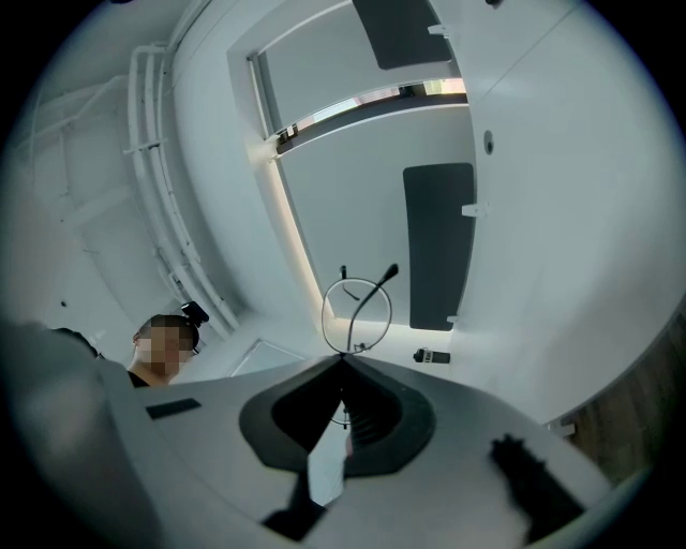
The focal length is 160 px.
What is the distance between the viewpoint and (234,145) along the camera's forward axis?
2.282ft

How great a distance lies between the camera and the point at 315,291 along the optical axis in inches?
52.15

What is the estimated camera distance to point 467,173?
15.64 inches

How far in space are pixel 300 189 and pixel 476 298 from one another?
1023 millimetres

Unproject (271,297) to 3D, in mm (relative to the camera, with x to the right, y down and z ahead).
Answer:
(-678, 215, 1417)

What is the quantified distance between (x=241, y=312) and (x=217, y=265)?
680 millimetres

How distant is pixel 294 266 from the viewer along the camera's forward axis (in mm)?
1103

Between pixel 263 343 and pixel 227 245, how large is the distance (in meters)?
0.995

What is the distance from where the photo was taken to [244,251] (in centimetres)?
119.9

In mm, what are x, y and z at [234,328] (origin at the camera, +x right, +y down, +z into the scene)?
(-1303, 640, 1637)

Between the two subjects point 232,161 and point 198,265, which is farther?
point 198,265

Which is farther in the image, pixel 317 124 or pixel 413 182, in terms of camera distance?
pixel 317 124

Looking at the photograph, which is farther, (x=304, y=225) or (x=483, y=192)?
(x=304, y=225)

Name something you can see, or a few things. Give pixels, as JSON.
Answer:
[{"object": "thin black wire-rimmed glasses", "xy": [357, 314]}]

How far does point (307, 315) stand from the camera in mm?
1319

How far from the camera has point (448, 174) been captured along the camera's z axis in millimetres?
425

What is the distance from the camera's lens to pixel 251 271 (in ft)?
4.354

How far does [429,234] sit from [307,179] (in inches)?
27.99
